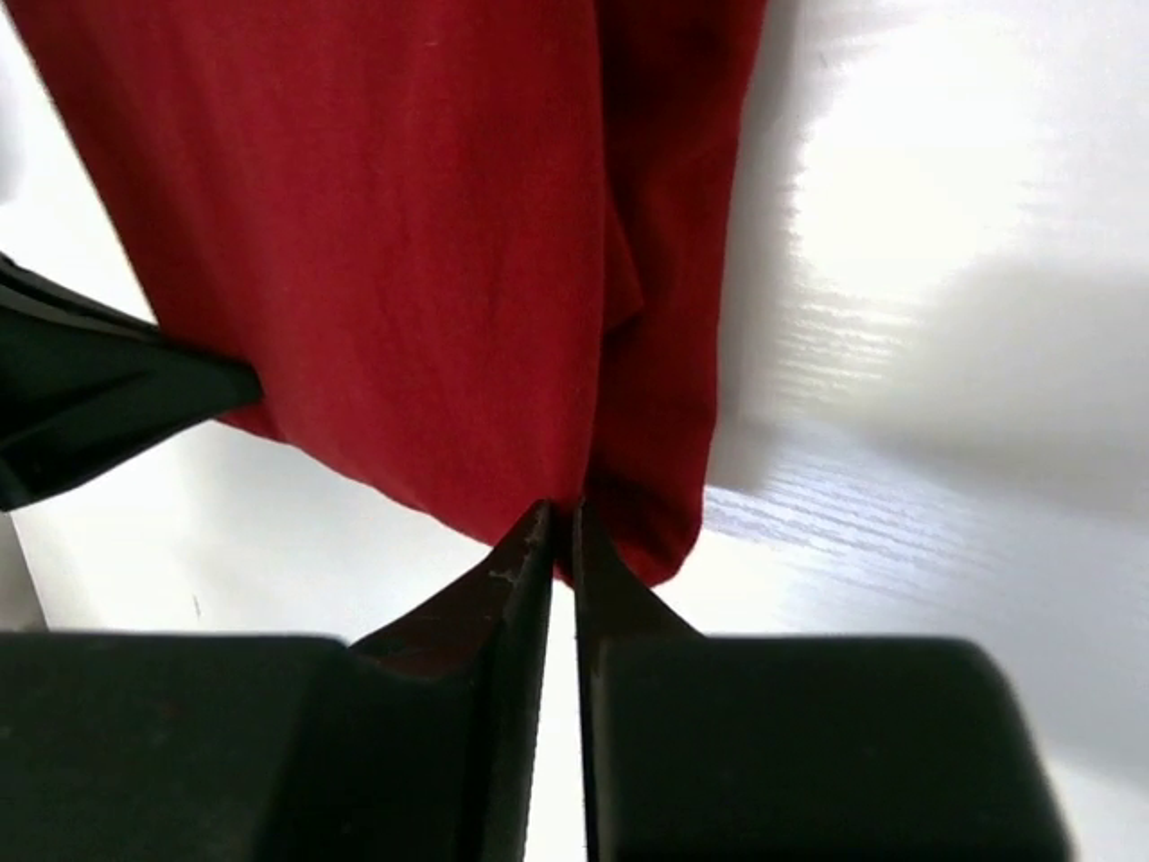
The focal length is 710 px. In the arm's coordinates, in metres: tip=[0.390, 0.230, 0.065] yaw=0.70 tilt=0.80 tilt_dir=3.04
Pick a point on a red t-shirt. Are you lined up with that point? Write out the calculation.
Red t-shirt: pixel (413, 252)
Where the gripper would land, going straight down: (630, 477)
Gap right in the picture ≈ -0.046 m
Gap up in the picture ≈ 0.052 m
Picture right, in the arm's axes = (cos(yaw), sin(yaw)) = (cos(0.70), sin(0.70)) = (0.765, 0.644)
Picture up, in the arm's axes = (-sin(yaw), cos(yaw)) = (-0.644, 0.765)
Move = gap right * picture right + gap up * picture up = -0.046 * (0.765, 0.644) + 0.052 * (-0.644, 0.765) = (-0.069, 0.010) m
Target = tip + move = (0.390, 0.230) + (-0.069, 0.010) = (0.321, 0.240) m
Length of the move = sqrt((-0.069)^2 + 0.010^2) = 0.070 m
Lined up (within 0.02 m)? 0.070 >= 0.02, so no
